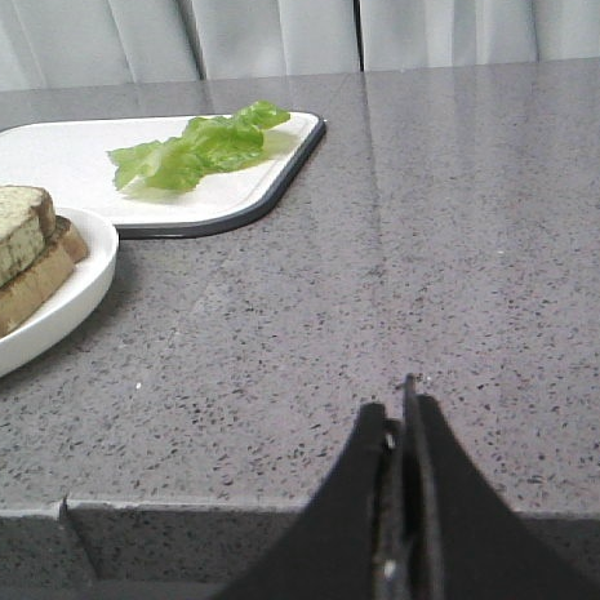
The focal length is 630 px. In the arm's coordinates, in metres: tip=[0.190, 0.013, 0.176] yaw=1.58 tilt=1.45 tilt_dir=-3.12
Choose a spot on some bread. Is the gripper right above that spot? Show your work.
Bread: at (9, 306)
Going straight down, the gripper lands: below the picture
Error right in the picture: about -0.182 m
Error up in the picture: about 0.161 m
Picture right, in the arm's axes = (cos(yaw), sin(yaw)) = (cos(1.58), sin(1.58)) = (-0.009, 1.000)
Picture up, in the arm's axes = (-sin(yaw), cos(yaw)) = (-1.000, -0.009)
Move = error right * picture right + error up * picture up = -0.182 * (-0.009, 1.000) + 0.161 * (-1.000, -0.009) = (-0.159, -0.183) m
Goal = tip + move = (0.190, 0.013) + (-0.159, -0.183) = (0.031, -0.170) m
Distance to move = sqrt((-0.159)^2 + (-0.183)^2) = 0.242 m
Lined up (within 0.02 m)? 0.242 >= 0.02, so no
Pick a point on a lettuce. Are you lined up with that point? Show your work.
Lettuce: at (213, 145)
Going straight down, the gripper lands: below the picture
Error right in the picture: about -0.138 m
Error up in the picture: about 0.365 m
Picture right, in the arm's axes = (cos(yaw), sin(yaw)) = (cos(1.58), sin(1.58)) = (-0.009, 1.000)
Picture up, in the arm's axes = (-sin(yaw), cos(yaw)) = (-1.000, -0.009)
Move = error right * picture right + error up * picture up = -0.138 * (-0.009, 1.000) + 0.365 * (-1.000, -0.009) = (-0.364, -0.141) m
Goal = tip + move = (0.190, 0.013) + (-0.364, -0.141) = (-0.174, -0.128) m
Distance to move = sqrt((-0.364)^2 + (-0.141)^2) = 0.390 m
Lined up (within 0.02 m)? 0.390 >= 0.02, so no
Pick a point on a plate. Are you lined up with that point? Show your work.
Plate: at (75, 300)
Going straight down, the gripper lands: below the picture
Error right in the picture: about -0.147 m
Error up in the picture: about 0.153 m
Picture right, in the arm's axes = (cos(yaw), sin(yaw)) = (cos(1.58), sin(1.58)) = (-0.009, 1.000)
Picture up, in the arm's axes = (-sin(yaw), cos(yaw)) = (-1.000, -0.009)
Move = error right * picture right + error up * picture up = -0.147 * (-0.009, 1.000) + 0.153 * (-1.000, -0.009) = (-0.152, -0.148) m
Goal = tip + move = (0.190, 0.013) + (-0.152, -0.148) = (0.038, -0.135) m
Distance to move = sqrt((-0.152)^2 + (-0.148)^2) = 0.212 m
Lined up (within 0.02 m)? 0.212 >= 0.02, so no
